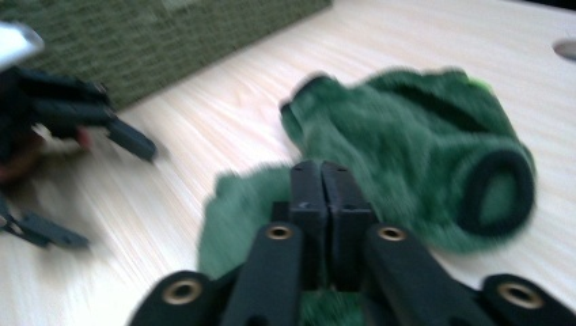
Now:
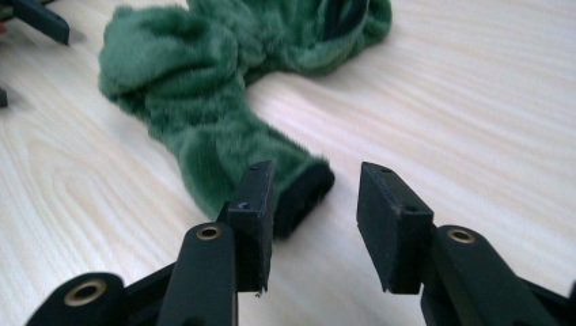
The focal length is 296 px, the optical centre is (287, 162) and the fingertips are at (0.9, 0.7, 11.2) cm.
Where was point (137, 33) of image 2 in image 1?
[241, 225]
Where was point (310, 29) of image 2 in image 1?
[442, 198]
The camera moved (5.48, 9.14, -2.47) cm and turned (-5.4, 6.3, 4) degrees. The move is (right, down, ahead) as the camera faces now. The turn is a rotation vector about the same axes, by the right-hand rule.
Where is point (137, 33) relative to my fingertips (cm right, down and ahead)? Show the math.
Match in image 1: (241, 225)
Lens distortion: small
With the camera's turn undone = (241, 225) rotated by (5.4, -6.3, -4) degrees = (212, 202)
Shift in y = 202 − 33 = 169 px
Pixels from centre = 202 − 162 = 40 px
Depth = (focal length × move down − pixels from centre × move ahead) / shift = (296 × 9.14 − 40 × (-2.47)) / 169 = (2705.44 − (-98.8)) / 169 = 2804.24 / 169 = 16.6 cm
Right of the camera = (x − centre x) × depth / focal length = (137 − 287) × 16.6 / 296 = -8.4 cm
Down from the camera = (y − centre y) × depth / focal length = (33 − 162) × 16.6 / 296 = -7.2 cm
Offset = (right, down, depth) − fingertips = (-8.4, -7.2, 16.6) − (0.9, 0.7, 11.2) = (-9.3, -7.9, 5.4) cm
If I closed now, would that point be between the fingertips? no
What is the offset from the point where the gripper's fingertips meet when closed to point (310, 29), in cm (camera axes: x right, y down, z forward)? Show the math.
Match in image 1: (442, 198)
Lens distortion: small
With the camera's turn undone = (442, 198) rotated by (5.4, -6.3, -4) degrees = (403, 160)
Shift in y = 160 − 29 = 131 px
Pixels from centre = 160 − 162 = -2 px
Depth = (focal length × move down − pixels from centre × move ahead) / shift = (296 × 9.14 − (-2) × (-2.47)) / 131 = (2705.44 − 4.94) / 131 = 2700.5 / 131 = 20.6 cm
Right of the camera = (x − centre x) × depth / focal length = (310 − 287) × 20.6 / 296 = 1.6 cm
Down from the camera = (y − centre y) × depth / focal length = (29 − 162) × 20.6 / 296 = -9.3 cm
Offset = (right, down, depth) − fingertips = (1.6, -9.3, 20.6) − (0.9, 0.7, 11.2) = (0.7, -10.0, 9.4) cm
If I closed now, would that point be between the fingertips? no
